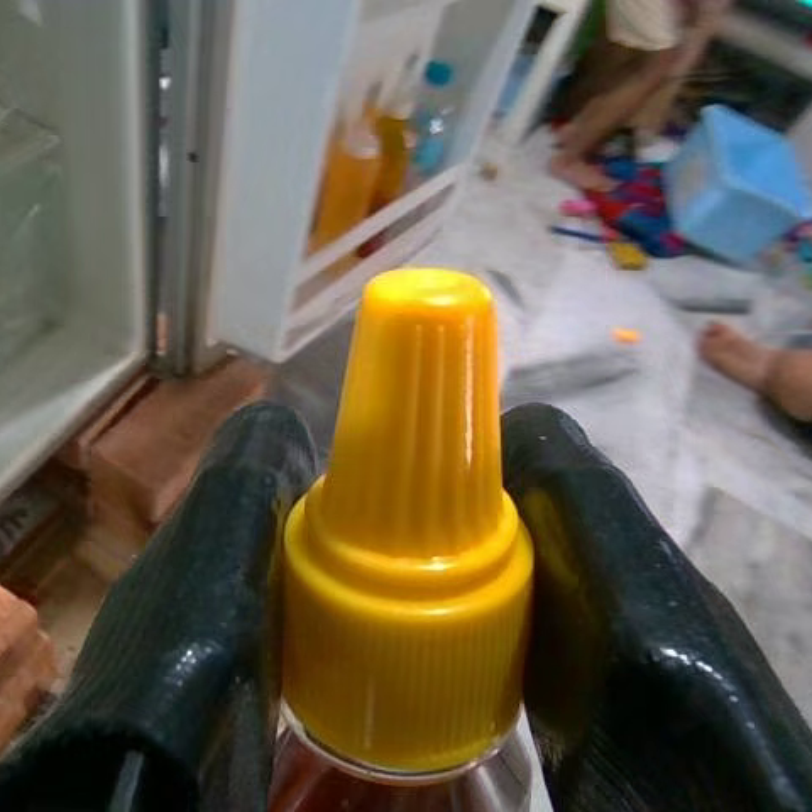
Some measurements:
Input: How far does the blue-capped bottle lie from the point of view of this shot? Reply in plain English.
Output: Relative to the camera, the blue-capped bottle sits at a depth of 724 mm.
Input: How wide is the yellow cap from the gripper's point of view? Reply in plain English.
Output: In reality, the yellow cap is 25 mm wide.
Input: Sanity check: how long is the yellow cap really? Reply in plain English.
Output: In the real world, the longest dimension of the yellow cap is about 53 mm.
